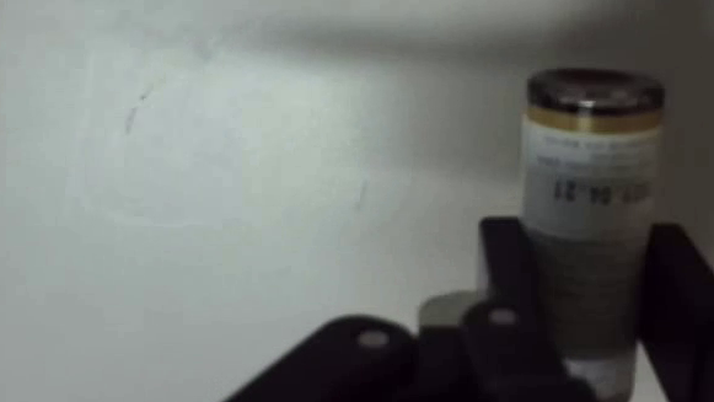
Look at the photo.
Prompt: Give the 3D distance separating the spot at pixel (672, 394) and the spot at pixel (599, 180). Answer in cm. Number only.
Response: 3.8

Prompt: Work out how far the small white-labelled bottle at (590, 176) is from the camera's viewpoint. Answer in cm. Number only.
Response: 15.4

Prompt: Say which is more distant from the camera: the spot at pixel (430, 339) or the spot at pixel (456, 86).
Response: spot at pixel (456, 86)

Prompt: Report the depth value at the spot at pixel (160, 4). Answer in cm. Number only.
Response: 22.2

Prompt: please estimate depth for the spot at pixel (672, 394)
Answer in cm. Number only.
Response: 14.4

